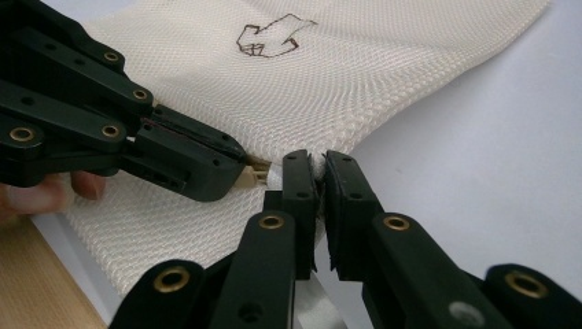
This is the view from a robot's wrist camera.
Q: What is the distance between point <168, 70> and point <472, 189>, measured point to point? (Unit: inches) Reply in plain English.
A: Just about 8.6 inches.
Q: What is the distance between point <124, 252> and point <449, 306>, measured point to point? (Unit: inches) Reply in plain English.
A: Just about 4.6 inches.
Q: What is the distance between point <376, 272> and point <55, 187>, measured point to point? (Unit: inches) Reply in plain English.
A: Just about 5.0 inches.
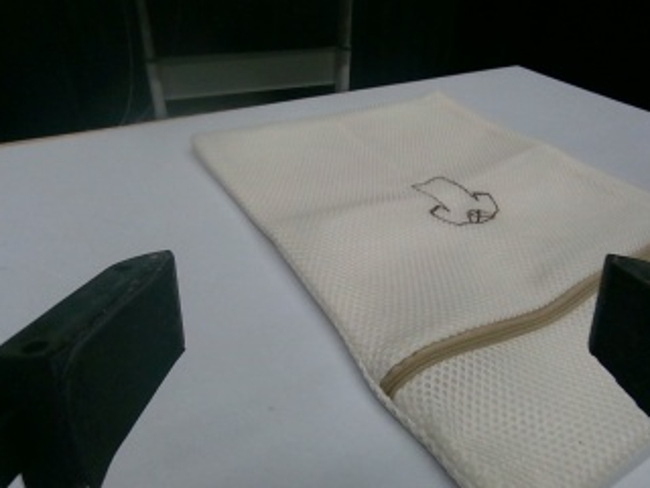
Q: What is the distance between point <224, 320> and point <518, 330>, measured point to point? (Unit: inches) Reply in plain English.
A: Just about 6.2 inches.
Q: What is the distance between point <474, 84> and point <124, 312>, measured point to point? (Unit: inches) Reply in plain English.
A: Just about 23.6 inches.
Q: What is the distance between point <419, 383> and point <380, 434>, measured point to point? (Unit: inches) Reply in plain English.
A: Just about 1.1 inches.
